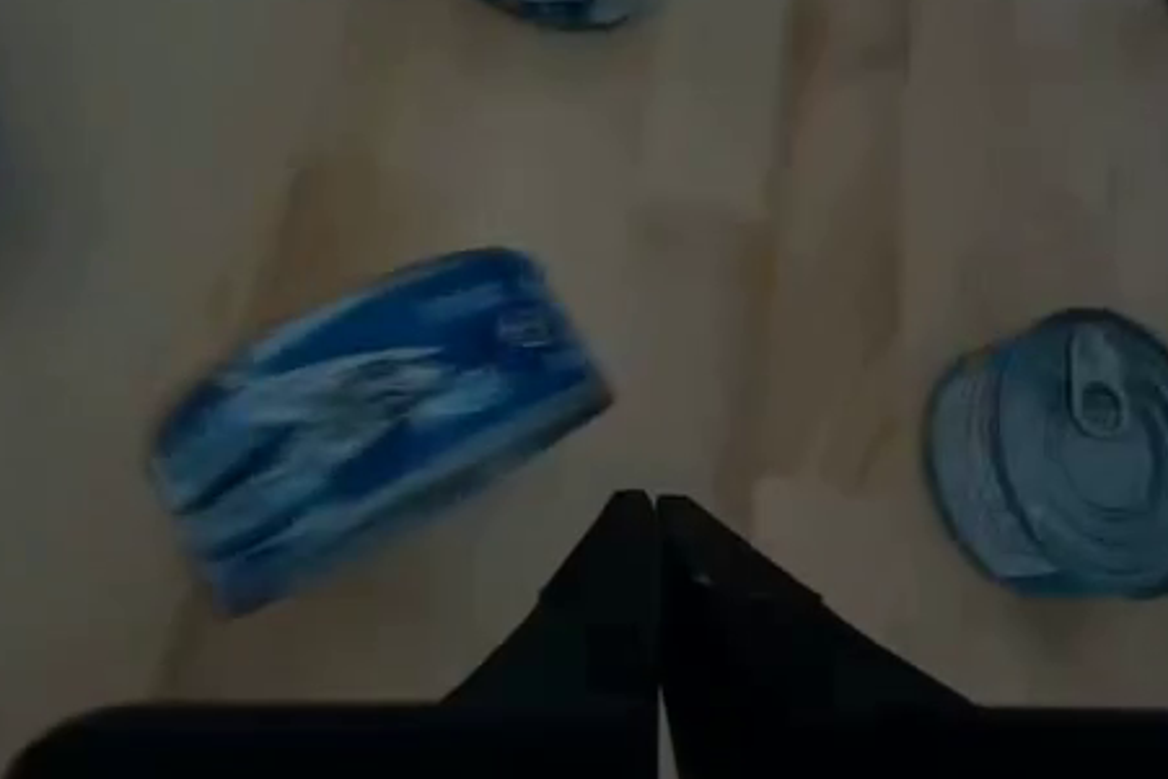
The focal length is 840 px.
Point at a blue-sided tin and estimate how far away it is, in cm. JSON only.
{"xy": [1070, 436], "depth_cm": 24.2}
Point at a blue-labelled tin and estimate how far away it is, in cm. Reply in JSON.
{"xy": [415, 386], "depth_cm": 13.8}
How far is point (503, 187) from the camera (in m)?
0.23
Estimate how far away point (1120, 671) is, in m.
0.26
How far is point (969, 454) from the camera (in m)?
0.24
